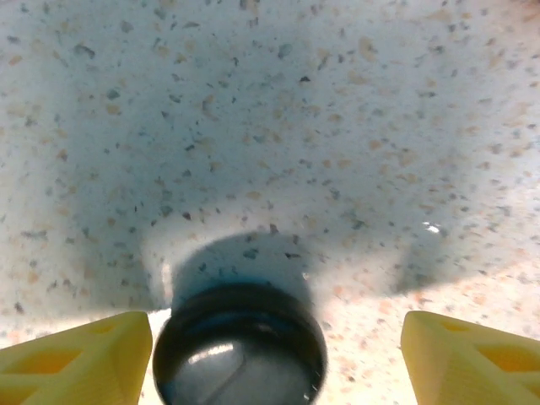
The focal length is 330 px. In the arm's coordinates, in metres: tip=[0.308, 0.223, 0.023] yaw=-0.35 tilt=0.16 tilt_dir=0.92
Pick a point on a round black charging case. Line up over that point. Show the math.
Round black charging case: at (242, 343)
Going straight down, the gripper lands at: (276, 328)
Error right in the image ≈ -0.010 m
Error up in the image ≈ 0.003 m
Image right, in the arm's axes = (cos(yaw), sin(yaw)) = (cos(-0.35), sin(-0.35)) = (0.939, -0.343)
Image up, in the arm's axes = (-sin(yaw), cos(yaw)) = (0.343, 0.939)
Move = error right × image right + error up × image up = -0.010 × (0.939, -0.343) + 0.003 × (0.343, 0.939) = (-0.008, 0.006) m
Target = tip + move = (0.308, 0.223) + (-0.008, 0.006) = (0.300, 0.229) m
Length of the move = √((-0.008)² + 0.006²) = 0.010 m
Already lined up (within 0.02 m)? 0.010 < 0.02, so yes
